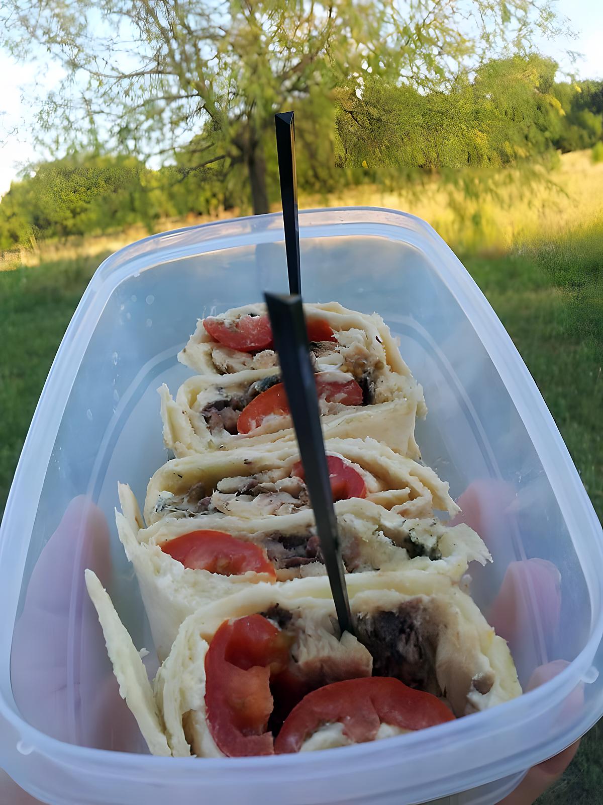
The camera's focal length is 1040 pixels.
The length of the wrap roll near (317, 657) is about 9.3 cm.
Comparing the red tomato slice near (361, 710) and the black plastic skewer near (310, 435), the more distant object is the red tomato slice.
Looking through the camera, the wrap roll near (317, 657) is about 24.7 cm away.
